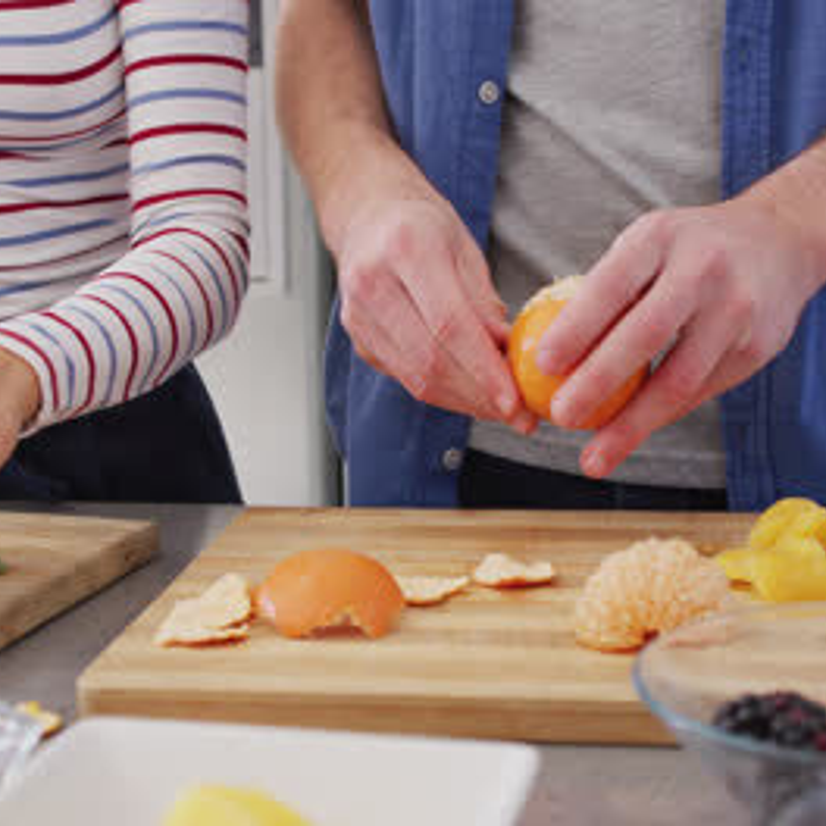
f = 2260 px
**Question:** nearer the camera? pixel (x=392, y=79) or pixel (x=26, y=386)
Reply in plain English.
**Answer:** Pixel (x=26, y=386) is nearer the lens.

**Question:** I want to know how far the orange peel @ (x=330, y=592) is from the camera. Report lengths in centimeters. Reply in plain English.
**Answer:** 104.7 centimeters.

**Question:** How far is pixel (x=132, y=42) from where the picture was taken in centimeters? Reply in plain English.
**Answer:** Roughly 128.2 centimeters from the viewpoint.

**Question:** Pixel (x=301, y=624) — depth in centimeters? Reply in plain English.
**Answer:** Somewhere near 104.6 centimeters.

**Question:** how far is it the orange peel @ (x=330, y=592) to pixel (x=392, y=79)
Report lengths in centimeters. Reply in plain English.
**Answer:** They're about 40.0 centimeters apart.

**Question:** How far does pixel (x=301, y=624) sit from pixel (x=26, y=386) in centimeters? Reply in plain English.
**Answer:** Roughly 20.6 centimeters in a straight line.

